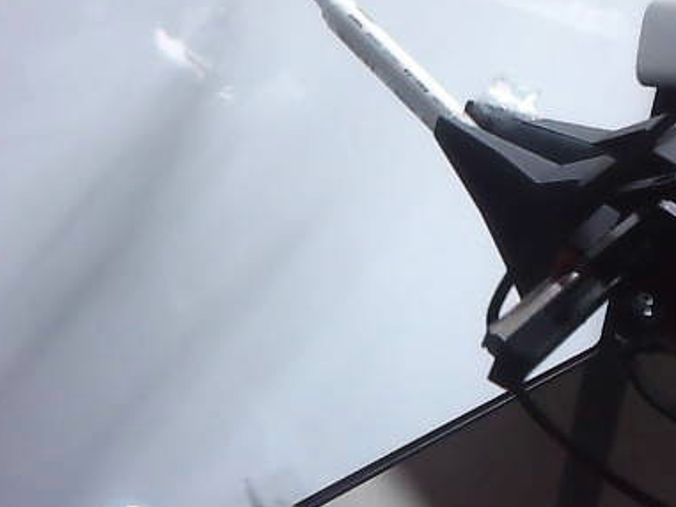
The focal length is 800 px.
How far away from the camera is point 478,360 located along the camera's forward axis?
0.652 meters

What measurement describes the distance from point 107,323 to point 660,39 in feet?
1.062

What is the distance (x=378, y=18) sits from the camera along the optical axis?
436 millimetres

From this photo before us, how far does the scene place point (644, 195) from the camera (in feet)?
0.879

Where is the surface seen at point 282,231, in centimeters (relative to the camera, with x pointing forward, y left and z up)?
(47.4, 3.2, 1.3)

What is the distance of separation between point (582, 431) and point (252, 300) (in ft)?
1.626

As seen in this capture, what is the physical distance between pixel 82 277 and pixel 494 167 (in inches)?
9.02

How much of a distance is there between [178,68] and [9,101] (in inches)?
2.99

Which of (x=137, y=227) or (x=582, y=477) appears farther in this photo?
(x=582, y=477)

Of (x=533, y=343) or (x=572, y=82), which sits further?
(x=572, y=82)

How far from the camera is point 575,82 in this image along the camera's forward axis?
54.7 cm

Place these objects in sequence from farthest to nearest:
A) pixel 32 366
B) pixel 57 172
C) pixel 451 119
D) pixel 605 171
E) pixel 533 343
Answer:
pixel 32 366, pixel 57 172, pixel 451 119, pixel 605 171, pixel 533 343

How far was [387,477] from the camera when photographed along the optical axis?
58.38 inches

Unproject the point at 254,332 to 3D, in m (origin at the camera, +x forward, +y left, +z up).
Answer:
(0.501, 0.051, -0.049)

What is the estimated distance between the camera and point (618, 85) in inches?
22.66

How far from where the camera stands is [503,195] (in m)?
0.292

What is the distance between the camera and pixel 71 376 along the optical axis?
0.446 metres

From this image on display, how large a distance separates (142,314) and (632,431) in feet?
4.399

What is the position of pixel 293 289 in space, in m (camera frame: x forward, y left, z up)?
(0.502, 0.027, -0.023)

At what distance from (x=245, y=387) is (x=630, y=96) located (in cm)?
35.1

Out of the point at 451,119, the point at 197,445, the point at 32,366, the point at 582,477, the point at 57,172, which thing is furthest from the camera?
the point at 582,477

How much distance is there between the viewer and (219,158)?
1.398ft
